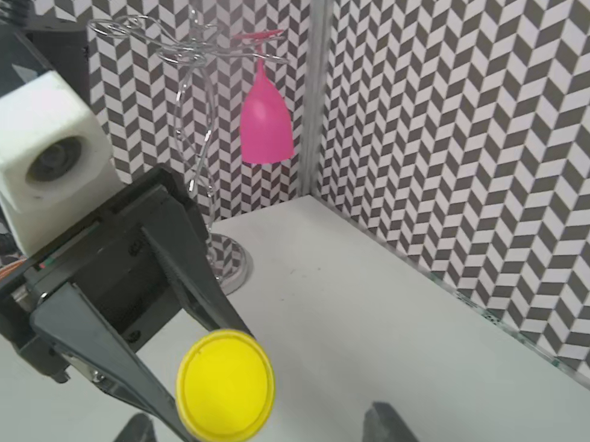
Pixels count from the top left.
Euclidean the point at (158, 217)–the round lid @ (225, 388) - 0.08 m
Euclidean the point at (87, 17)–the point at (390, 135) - 0.51 m
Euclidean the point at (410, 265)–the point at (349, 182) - 0.18 m
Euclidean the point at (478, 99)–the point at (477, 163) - 0.08 m
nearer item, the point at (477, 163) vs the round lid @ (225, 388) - the round lid @ (225, 388)
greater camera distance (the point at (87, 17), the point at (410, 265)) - the point at (410, 265)
